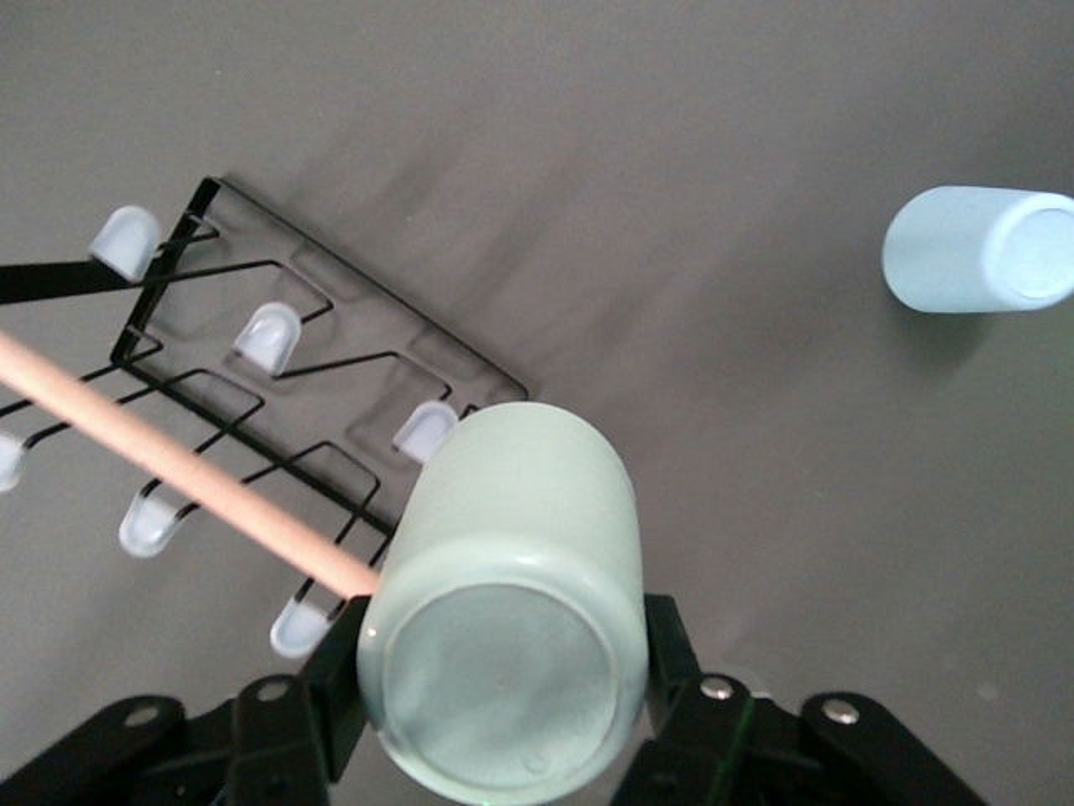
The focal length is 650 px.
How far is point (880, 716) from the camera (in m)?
0.101
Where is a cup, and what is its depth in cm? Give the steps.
Location: (505, 650)
Opposite edges: (370, 604), (643, 604)
Size in pixels = 643 − 370 = 273 px
Real size ≈ 5.4 cm
Depth = focal length × real size ÷ size in pixels = 650 × 5.4 ÷ 273 = 12.9 cm
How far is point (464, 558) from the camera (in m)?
0.124
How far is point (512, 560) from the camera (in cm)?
12.3
